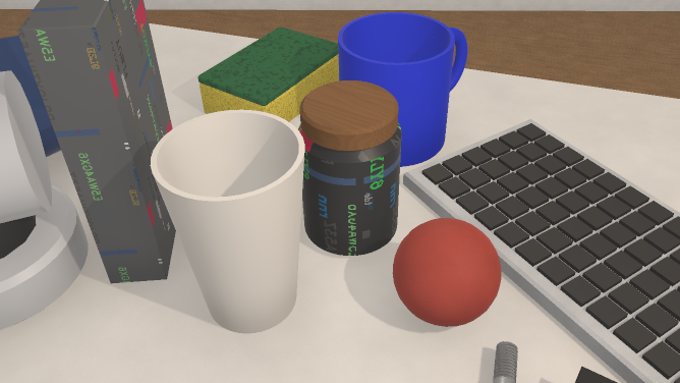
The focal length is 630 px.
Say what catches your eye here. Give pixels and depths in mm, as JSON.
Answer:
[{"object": "ball", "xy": [447, 272], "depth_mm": 334}, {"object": "box", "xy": [106, 107], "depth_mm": 322}, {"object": "jar", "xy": [350, 166], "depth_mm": 363}]

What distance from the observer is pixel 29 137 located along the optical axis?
0.370m

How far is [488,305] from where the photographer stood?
348 millimetres

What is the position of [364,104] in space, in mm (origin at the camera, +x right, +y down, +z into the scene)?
(15, -52, 372)

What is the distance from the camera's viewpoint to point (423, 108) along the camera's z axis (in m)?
0.461

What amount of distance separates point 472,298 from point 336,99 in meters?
0.140

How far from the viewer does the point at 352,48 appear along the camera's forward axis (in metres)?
0.499

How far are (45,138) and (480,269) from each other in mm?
322

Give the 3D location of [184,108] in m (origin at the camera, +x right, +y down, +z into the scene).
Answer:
(-0.139, -0.074, 0.563)

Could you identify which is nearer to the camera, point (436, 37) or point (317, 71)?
point (436, 37)

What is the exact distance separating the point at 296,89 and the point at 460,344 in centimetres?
26.4

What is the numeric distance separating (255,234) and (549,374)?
179 millimetres

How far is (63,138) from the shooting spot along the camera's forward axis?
332mm

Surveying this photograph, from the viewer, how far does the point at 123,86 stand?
13.17 inches

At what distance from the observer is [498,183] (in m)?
0.450

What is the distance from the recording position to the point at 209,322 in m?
0.380
